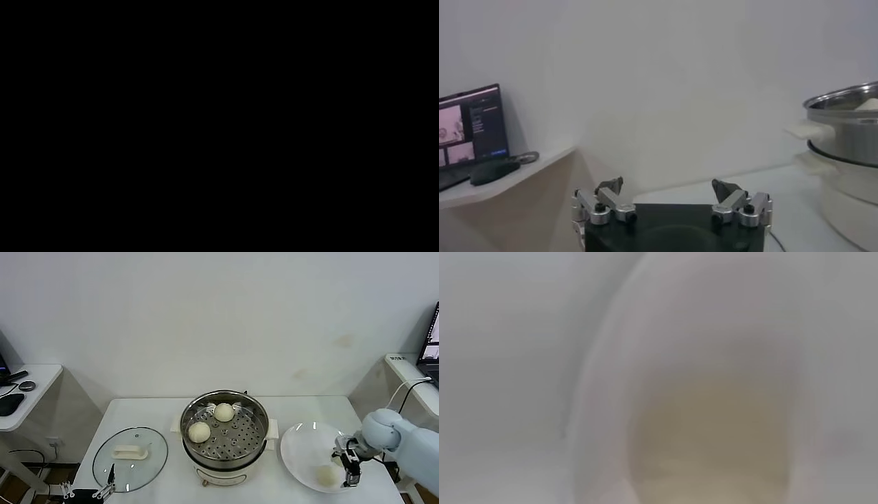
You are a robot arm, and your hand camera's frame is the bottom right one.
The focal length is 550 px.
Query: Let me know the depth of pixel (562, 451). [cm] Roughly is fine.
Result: Depth: 27 centimeters.
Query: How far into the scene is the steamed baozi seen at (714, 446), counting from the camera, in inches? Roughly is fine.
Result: 11 inches.
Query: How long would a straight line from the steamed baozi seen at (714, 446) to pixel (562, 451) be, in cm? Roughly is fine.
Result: It comes to 8 centimeters.
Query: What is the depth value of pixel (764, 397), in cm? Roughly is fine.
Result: 27 centimeters or so.
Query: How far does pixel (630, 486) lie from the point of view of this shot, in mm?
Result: Pixel (630, 486) sits about 269 millimeters away.
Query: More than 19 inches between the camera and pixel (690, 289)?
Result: no
